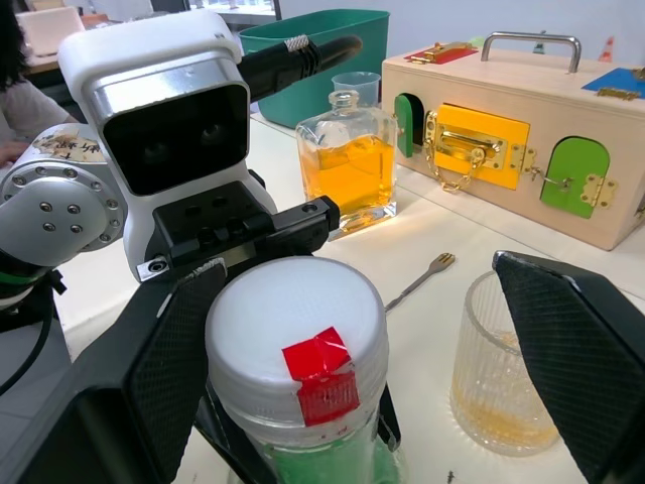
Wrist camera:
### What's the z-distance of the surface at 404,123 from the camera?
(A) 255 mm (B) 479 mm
B

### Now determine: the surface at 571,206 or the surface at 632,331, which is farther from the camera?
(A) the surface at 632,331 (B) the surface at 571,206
B

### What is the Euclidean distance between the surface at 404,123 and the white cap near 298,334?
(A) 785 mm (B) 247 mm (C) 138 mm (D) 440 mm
D

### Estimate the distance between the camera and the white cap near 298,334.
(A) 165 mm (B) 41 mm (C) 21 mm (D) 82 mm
D

